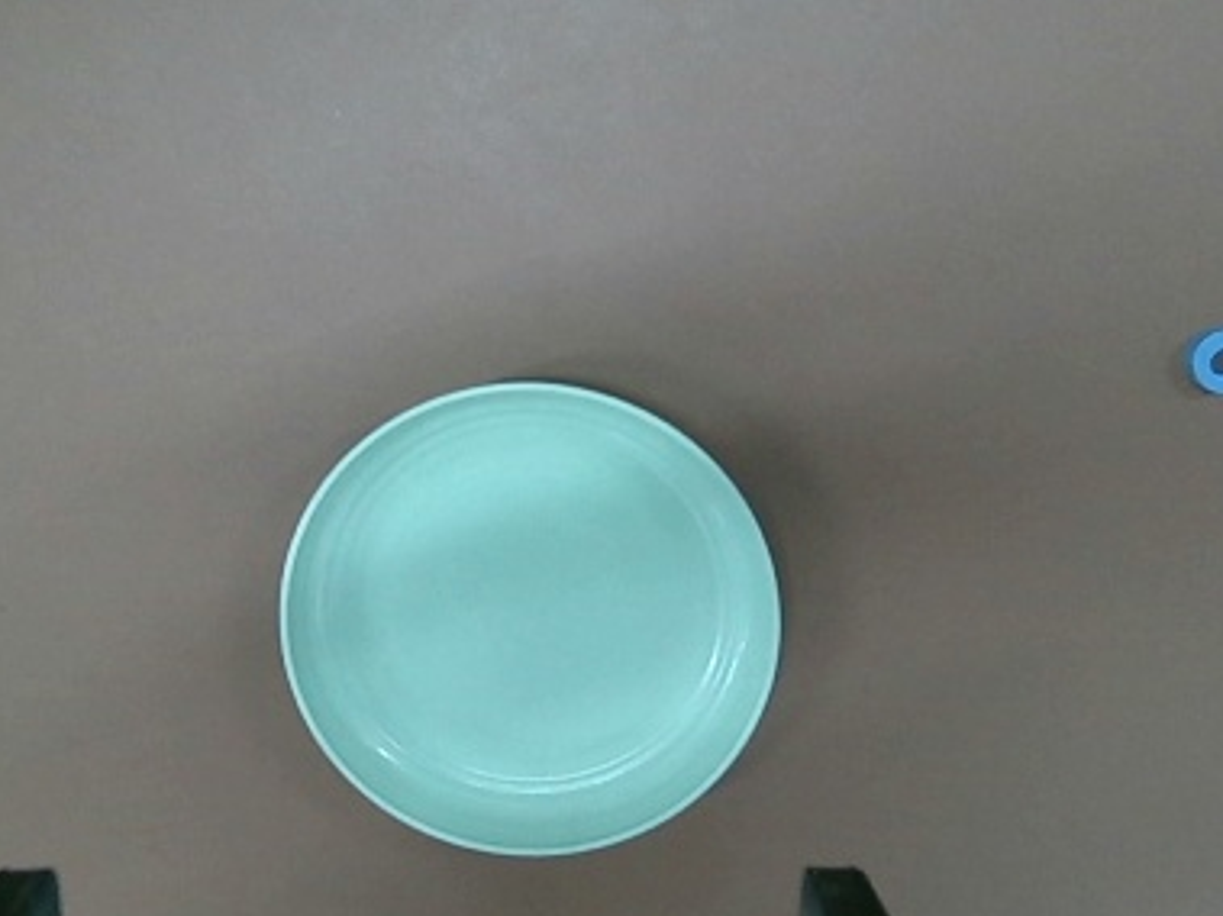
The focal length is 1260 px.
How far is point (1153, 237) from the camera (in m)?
0.476
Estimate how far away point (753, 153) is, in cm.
47.6
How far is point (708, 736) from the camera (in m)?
0.505
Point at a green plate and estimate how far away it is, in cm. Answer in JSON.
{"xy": [527, 588], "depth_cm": 50.7}
